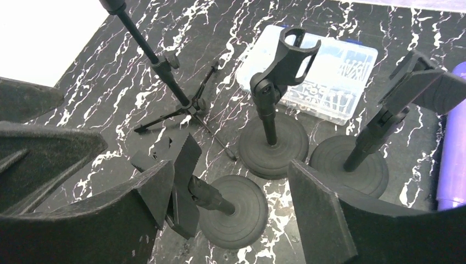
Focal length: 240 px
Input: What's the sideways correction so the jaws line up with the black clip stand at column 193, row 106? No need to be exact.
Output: 7 centimeters to the left
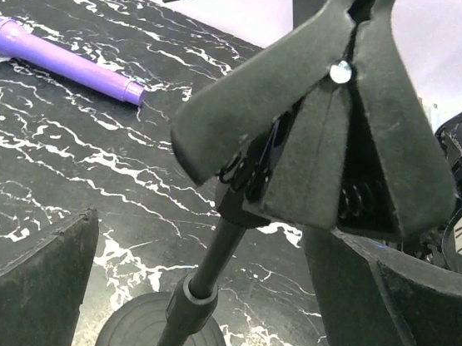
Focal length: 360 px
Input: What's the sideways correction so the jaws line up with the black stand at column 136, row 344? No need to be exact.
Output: 5 centimeters to the left
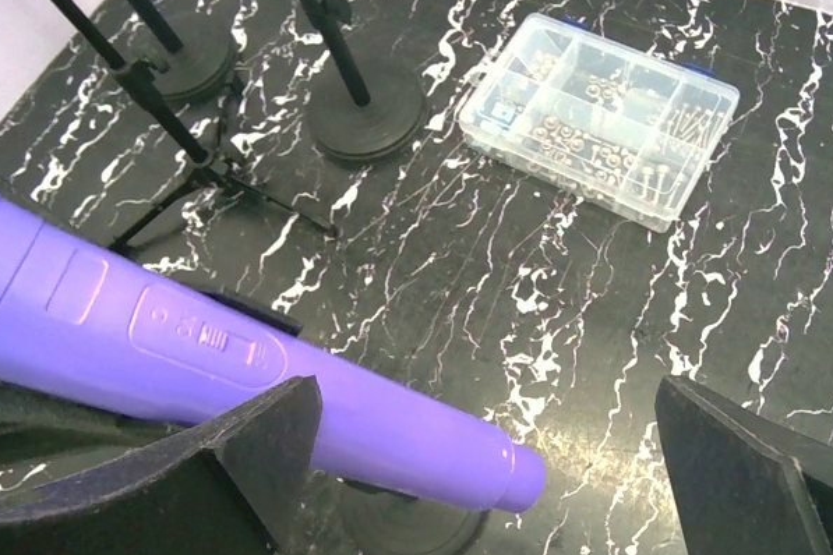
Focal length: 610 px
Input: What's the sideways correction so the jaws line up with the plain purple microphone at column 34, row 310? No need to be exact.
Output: 9 centimeters to the left
